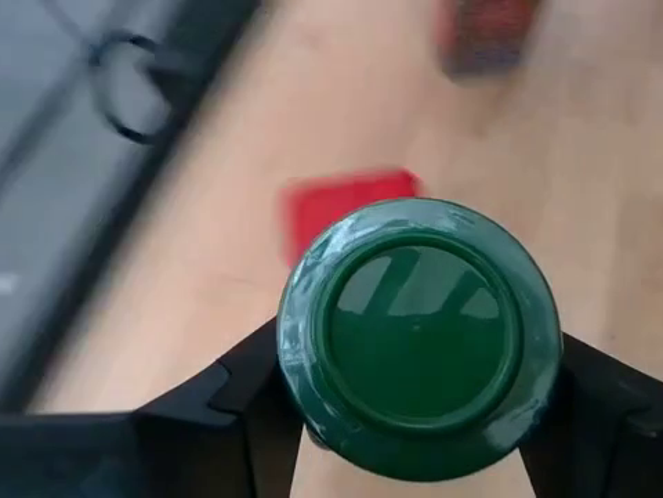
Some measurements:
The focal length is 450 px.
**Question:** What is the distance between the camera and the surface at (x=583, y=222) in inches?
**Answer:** The depth is 10.8 inches.

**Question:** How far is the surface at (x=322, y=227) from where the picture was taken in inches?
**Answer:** Estimated at 8.0 inches.

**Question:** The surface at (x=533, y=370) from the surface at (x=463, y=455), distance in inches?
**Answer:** That's roughly 0.7 inches.

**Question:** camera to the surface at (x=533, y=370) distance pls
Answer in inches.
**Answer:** That's 2.8 inches.

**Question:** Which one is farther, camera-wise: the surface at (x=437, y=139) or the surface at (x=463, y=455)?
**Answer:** Farther: the surface at (x=437, y=139)

